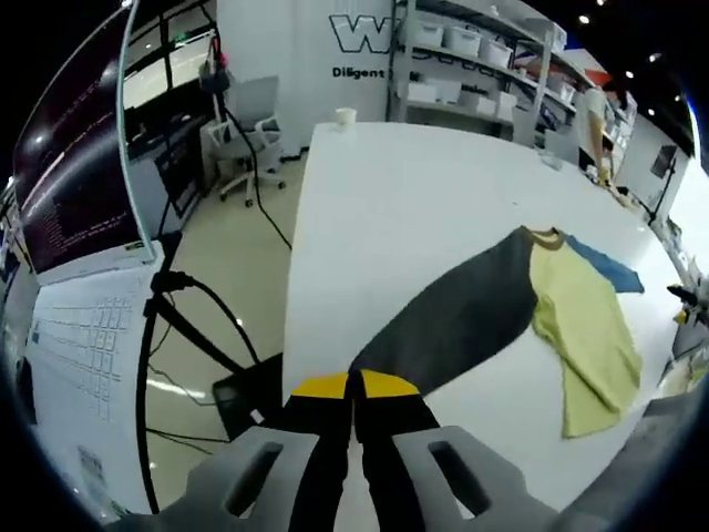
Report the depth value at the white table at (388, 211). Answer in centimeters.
41.0 cm
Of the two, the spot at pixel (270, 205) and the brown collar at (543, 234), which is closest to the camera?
The brown collar at (543, 234)
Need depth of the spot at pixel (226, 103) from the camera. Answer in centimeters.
154.6 cm
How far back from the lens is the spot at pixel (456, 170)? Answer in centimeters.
55.0 cm
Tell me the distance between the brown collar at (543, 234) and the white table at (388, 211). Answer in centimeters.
35.0 cm
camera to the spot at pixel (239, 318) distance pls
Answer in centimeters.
108.9 cm
